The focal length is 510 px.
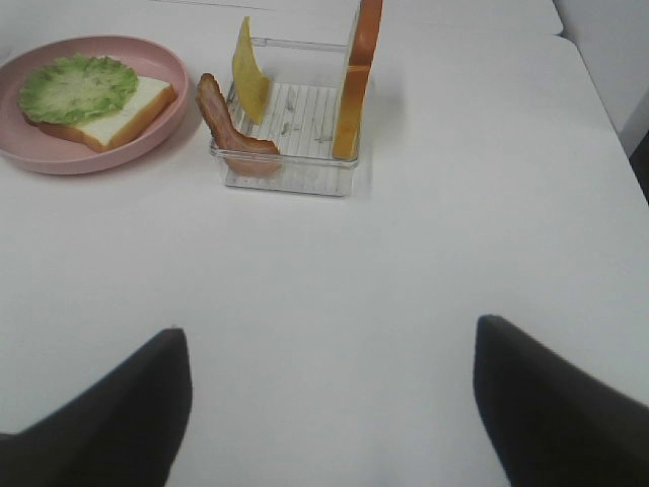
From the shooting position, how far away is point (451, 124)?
545mm

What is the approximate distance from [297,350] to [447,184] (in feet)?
0.731

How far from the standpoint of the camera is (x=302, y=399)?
347 mm

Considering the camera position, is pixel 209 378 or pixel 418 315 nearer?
pixel 209 378

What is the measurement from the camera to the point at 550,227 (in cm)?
45.6

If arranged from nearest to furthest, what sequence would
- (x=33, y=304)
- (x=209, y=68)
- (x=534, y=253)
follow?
(x=33, y=304), (x=534, y=253), (x=209, y=68)

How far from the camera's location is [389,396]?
35.1 cm

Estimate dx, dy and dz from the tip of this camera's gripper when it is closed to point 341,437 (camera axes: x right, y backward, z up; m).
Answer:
(0.010, -0.212, -0.107)

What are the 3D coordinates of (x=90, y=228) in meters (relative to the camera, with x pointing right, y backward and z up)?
(-0.199, -0.433, -0.003)

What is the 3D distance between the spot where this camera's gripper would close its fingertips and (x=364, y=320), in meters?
0.273

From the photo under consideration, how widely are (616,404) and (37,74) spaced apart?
0.590 metres

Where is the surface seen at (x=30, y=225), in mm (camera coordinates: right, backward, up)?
(-248, -432, -1)

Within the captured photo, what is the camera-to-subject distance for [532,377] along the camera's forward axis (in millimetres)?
92

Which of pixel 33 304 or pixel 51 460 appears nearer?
pixel 51 460

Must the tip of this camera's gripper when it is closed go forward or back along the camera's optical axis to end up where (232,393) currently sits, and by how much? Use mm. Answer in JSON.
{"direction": "forward", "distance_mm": 228}

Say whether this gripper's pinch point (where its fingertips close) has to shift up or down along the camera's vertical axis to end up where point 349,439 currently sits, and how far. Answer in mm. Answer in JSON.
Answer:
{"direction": "down", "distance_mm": 108}

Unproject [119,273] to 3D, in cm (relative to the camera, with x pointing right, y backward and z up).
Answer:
(-16.4, -40.6, -3.8)

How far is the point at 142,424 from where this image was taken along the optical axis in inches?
3.60

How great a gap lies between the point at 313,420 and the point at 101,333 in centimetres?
16.7

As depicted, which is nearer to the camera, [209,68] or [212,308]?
[212,308]

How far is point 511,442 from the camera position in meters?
0.103

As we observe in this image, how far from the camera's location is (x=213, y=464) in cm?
31.9

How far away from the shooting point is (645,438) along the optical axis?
6.9cm

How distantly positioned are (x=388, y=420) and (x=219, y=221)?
21.7 cm

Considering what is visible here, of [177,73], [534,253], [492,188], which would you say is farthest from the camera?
[177,73]

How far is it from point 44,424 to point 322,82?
1.770 ft

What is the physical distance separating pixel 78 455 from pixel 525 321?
0.377m
